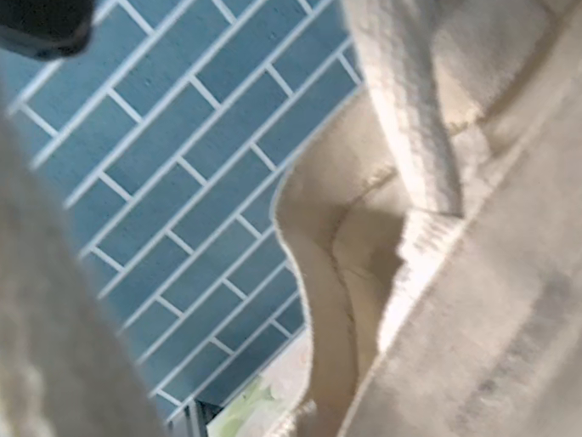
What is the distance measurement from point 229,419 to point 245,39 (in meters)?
0.386

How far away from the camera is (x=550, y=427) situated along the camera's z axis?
0.325 feet

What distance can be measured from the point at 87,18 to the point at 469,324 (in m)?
0.075

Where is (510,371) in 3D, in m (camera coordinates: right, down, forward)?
(0.041, 0.026, 0.099)

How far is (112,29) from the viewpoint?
1.947 feet

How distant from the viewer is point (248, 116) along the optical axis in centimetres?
64.4

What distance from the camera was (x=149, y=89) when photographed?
61.5cm

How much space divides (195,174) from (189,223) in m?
0.052

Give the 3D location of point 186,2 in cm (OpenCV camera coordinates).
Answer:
(-8.9, -17.9, 59.9)

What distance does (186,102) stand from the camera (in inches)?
24.66

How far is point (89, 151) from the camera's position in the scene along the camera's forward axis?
24.47 inches

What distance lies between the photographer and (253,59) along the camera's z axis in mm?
628

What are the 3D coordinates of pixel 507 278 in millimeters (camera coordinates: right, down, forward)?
(39, 10, 98)

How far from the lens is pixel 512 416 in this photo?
0.099 metres

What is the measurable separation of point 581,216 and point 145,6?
553 millimetres

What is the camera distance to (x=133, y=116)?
2.034ft
